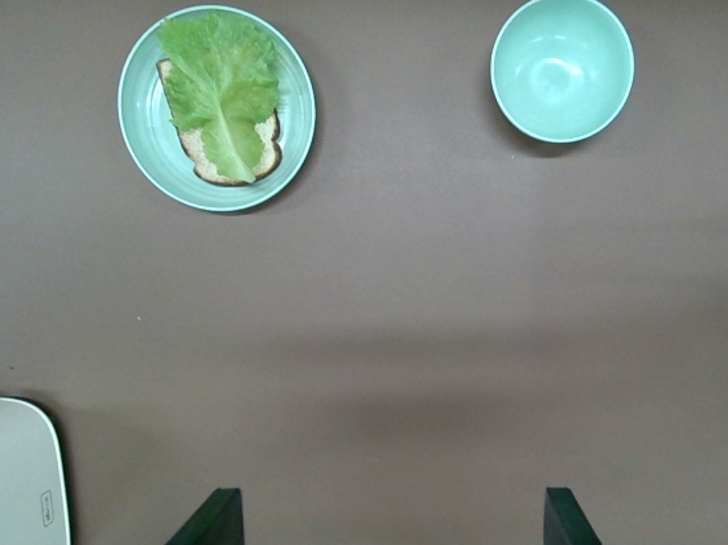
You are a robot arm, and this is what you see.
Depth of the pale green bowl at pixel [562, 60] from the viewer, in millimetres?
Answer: 513 millimetres
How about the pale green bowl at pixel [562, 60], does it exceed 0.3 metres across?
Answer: no
